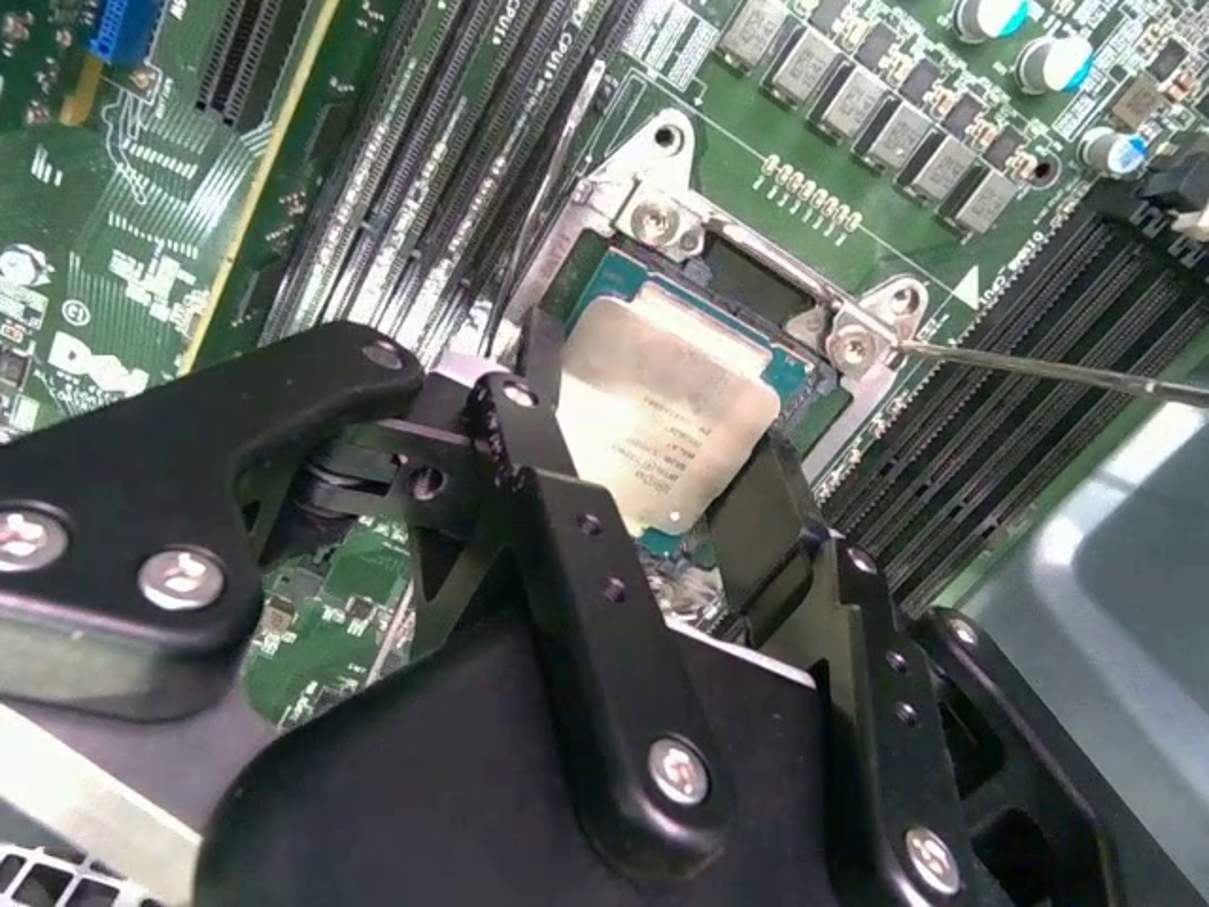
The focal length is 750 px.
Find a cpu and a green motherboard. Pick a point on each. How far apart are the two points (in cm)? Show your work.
Cpu: at (664, 418), depth ≈ 14.4 cm
Green motherboard: at (862, 171), depth ≈ 13.9 cm
Gap in the image plane ≈ 5.9 cm
Depth gap = 14.4 − 13.9 = 0.5 cm
Total distance = √(gap in the image plane² + depth gap²) = √(5.9² + 0.5²) = 5.9 cm
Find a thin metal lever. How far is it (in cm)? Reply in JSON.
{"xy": [1058, 369], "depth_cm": 11.4}
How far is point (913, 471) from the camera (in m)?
0.166
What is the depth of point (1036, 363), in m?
0.118
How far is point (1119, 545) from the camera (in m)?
0.161
